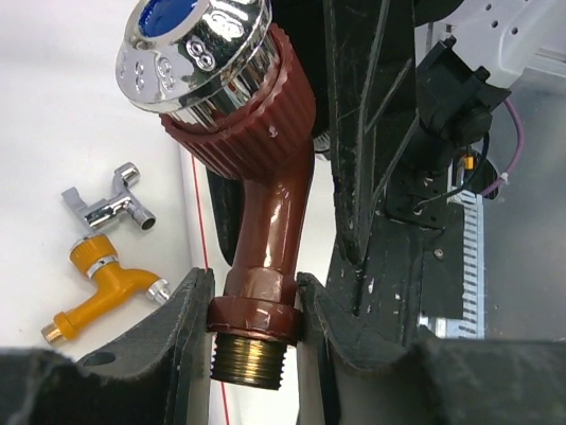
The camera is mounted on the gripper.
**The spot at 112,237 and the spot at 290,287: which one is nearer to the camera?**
The spot at 290,287 is nearer.

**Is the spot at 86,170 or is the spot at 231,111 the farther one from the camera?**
That's the spot at 86,170.

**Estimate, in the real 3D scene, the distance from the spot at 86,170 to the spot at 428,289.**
Best guess: 39.2cm.

